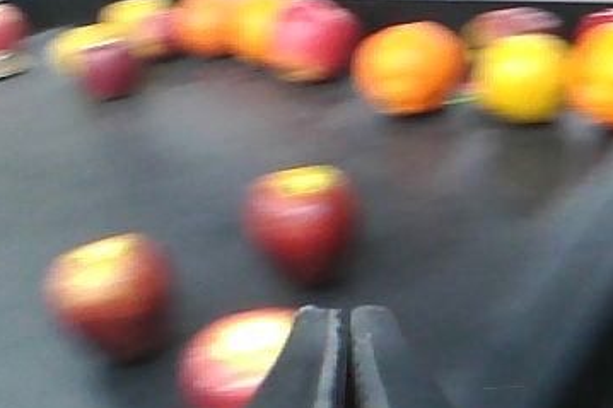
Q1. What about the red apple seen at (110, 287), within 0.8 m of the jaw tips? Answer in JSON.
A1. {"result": true}

